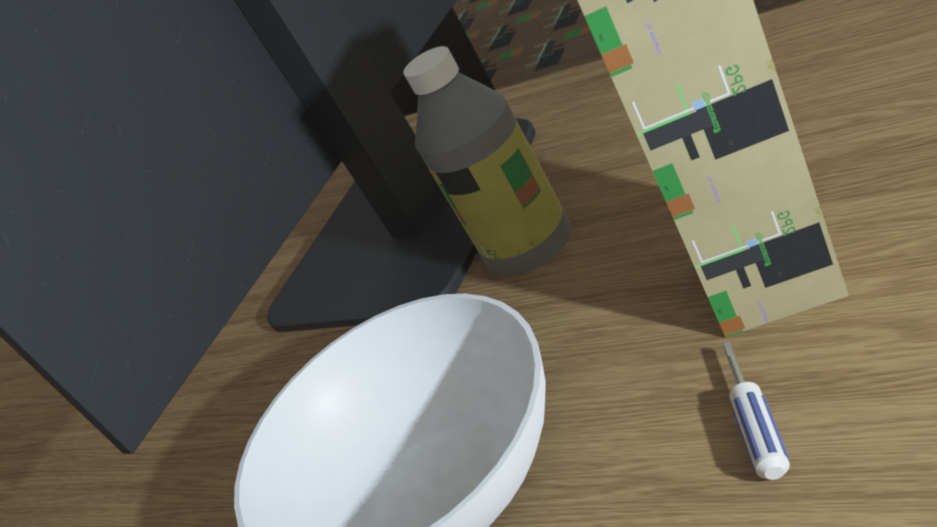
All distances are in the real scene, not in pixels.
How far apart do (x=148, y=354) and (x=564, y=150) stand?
0.336m

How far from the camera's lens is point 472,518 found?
391mm

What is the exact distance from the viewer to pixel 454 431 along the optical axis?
503 mm

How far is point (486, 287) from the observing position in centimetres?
60.0

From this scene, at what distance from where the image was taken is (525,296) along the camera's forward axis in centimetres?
57.3

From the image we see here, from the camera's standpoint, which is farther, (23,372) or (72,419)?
(23,372)

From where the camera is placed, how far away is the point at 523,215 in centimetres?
56.9

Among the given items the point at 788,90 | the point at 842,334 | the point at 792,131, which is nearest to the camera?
the point at 792,131

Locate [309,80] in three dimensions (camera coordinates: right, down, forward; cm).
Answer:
(-10.5, -12.1, 60.5)

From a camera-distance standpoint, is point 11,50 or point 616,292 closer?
point 11,50

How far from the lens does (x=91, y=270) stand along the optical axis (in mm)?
477

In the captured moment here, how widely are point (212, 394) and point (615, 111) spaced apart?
0.363 meters

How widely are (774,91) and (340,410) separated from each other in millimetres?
289

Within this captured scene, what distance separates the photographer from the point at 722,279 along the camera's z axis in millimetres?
445

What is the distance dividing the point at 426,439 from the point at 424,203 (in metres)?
0.225

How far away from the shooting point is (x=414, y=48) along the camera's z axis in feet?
2.422

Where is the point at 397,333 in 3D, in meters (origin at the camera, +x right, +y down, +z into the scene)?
(-0.040, 0.040, 0.524)
